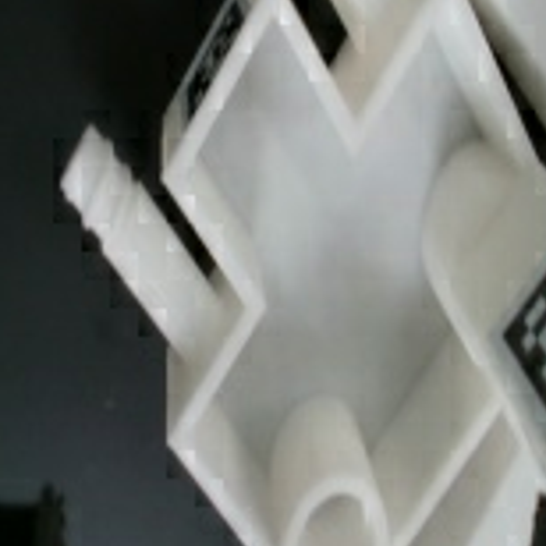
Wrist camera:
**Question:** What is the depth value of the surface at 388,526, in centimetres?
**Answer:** Roughly 18.0 cm

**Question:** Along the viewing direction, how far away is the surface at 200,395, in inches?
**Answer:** Roughly 5.9 in

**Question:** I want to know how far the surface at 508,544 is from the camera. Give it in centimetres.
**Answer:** Roughly 18.3 cm

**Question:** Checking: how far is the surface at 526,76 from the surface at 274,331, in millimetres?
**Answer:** Roughly 85 mm

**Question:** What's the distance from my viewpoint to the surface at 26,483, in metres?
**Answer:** Roughly 0.181 m

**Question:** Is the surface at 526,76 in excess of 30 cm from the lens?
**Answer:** No

